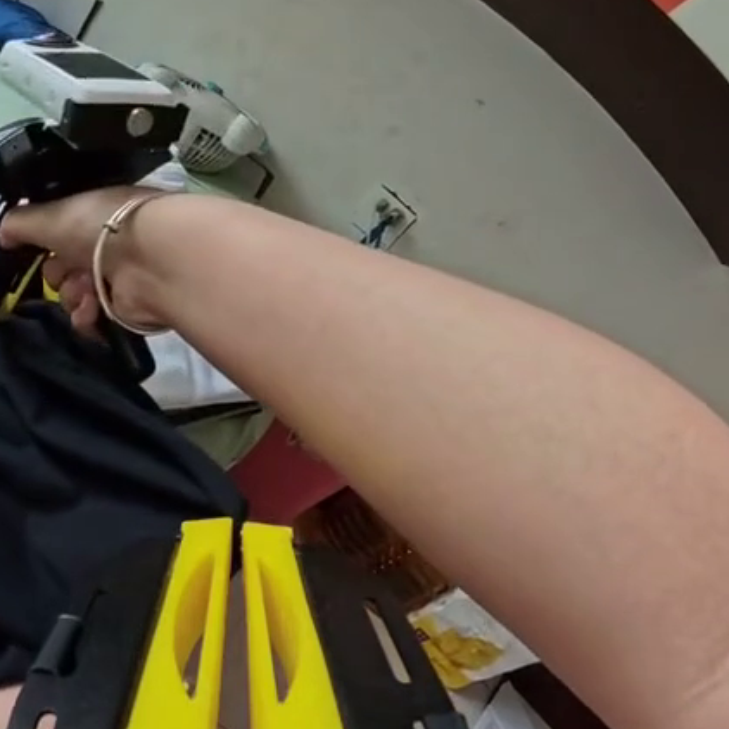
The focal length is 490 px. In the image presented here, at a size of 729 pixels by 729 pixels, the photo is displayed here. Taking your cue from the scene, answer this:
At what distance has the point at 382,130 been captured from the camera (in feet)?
4.06

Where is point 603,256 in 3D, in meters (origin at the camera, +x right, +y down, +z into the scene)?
(0.576, -0.292, 1.161)

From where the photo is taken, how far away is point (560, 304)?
1227 millimetres

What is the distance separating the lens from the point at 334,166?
1.29 metres

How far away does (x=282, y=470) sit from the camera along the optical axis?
119.6 centimetres

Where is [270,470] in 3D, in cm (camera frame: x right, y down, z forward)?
(-23.7, 26.5, 120.3)

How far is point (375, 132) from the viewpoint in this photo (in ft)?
4.08

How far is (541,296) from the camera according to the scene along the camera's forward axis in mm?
1239

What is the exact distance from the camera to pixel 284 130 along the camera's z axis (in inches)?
50.70

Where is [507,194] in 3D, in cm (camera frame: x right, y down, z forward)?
(35.1, -42.7, 119.9)

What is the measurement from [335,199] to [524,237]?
0.48m

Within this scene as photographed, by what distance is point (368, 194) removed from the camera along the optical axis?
4.239ft

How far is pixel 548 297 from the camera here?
1.23 metres
